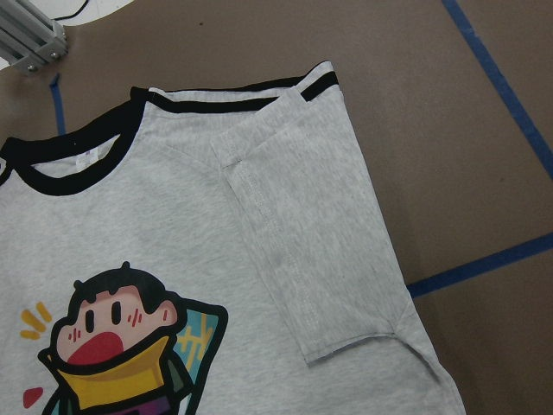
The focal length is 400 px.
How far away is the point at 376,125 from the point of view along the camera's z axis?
1.095 ft

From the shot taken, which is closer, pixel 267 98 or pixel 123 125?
pixel 267 98

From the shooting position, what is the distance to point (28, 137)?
447 mm

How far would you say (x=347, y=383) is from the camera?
28.5 cm

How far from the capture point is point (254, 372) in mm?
306

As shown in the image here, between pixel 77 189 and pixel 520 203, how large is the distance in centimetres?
39.4

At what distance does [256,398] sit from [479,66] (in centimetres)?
31.5

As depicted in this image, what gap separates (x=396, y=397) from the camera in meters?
0.274

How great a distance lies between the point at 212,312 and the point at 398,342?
0.483ft

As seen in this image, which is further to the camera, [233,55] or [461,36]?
[233,55]

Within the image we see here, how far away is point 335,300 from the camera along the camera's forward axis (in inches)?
11.67

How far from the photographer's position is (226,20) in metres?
0.412

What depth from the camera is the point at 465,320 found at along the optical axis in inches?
10.85

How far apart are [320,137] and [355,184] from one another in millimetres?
50

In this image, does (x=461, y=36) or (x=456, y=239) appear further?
(x=461, y=36)

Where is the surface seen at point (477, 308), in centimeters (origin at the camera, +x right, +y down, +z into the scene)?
(13.8, 7.1, 27.6)

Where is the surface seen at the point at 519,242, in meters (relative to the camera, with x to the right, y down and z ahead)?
(0.170, 0.025, 0.280)

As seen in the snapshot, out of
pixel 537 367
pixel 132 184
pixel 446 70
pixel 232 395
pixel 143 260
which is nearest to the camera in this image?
pixel 537 367

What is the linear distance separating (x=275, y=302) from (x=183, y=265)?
90 mm

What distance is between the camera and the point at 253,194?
344 mm

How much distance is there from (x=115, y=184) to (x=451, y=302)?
316 mm

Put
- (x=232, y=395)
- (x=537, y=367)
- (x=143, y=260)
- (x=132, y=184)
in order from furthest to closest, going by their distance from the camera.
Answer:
(x=132, y=184), (x=143, y=260), (x=232, y=395), (x=537, y=367)

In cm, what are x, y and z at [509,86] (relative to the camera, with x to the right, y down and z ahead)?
(18.1, -9.3, 31.2)
